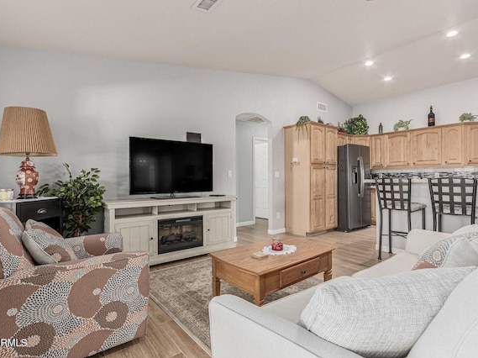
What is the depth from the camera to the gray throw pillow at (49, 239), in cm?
164.0
